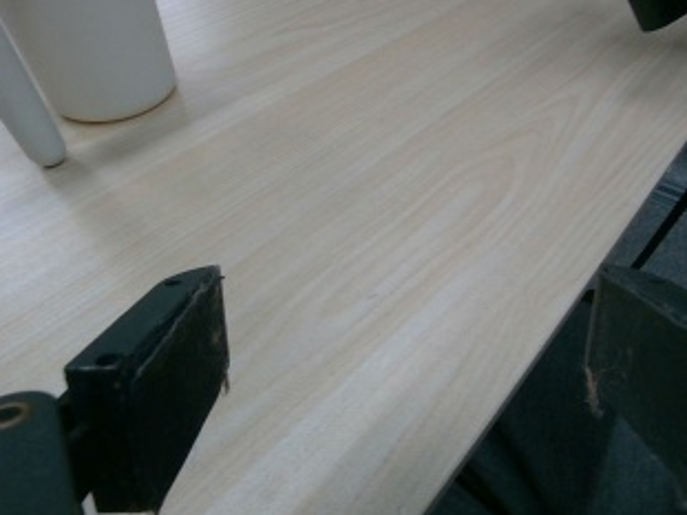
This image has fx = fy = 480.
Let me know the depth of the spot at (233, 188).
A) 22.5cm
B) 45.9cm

A)

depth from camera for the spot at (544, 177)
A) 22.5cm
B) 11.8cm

A)

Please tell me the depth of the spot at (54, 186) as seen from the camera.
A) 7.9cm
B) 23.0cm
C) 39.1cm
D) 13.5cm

B)

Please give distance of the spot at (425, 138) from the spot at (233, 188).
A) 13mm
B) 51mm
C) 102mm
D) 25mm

C)

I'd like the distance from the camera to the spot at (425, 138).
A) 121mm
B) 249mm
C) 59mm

B)

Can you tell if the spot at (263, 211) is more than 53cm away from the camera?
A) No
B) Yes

A)

